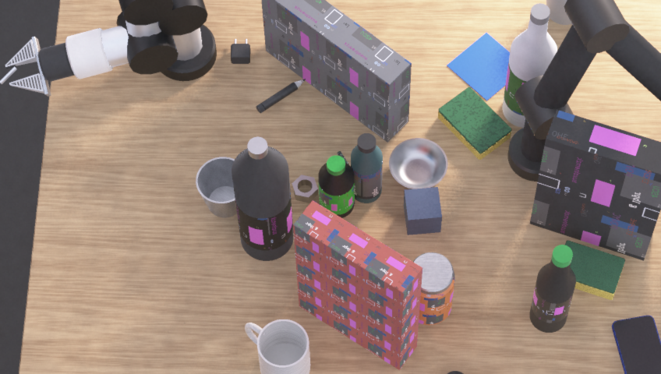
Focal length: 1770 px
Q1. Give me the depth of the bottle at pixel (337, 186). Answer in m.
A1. About 2.85 meters

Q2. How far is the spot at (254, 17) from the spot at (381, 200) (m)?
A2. About 0.43 meters

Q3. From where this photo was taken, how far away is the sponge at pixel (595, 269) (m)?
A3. About 2.85 meters

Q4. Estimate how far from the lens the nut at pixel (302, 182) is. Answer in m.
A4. About 2.96 meters

